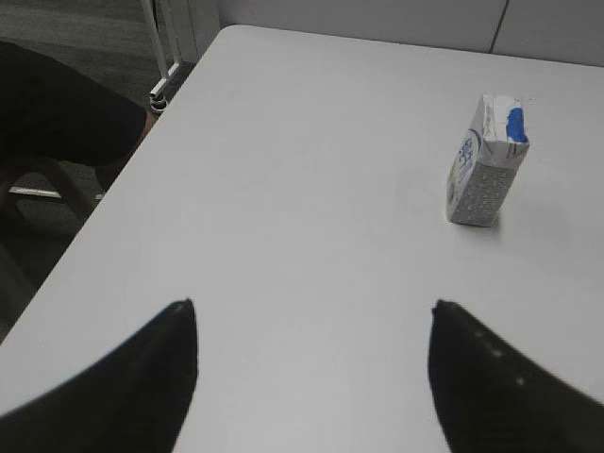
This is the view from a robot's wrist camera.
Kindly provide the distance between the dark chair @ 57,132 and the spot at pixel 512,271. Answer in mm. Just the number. 542
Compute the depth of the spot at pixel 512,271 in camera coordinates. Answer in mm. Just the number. 409
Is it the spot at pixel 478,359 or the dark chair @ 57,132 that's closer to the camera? spot at pixel 478,359
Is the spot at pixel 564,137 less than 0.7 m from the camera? yes
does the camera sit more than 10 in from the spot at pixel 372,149 yes
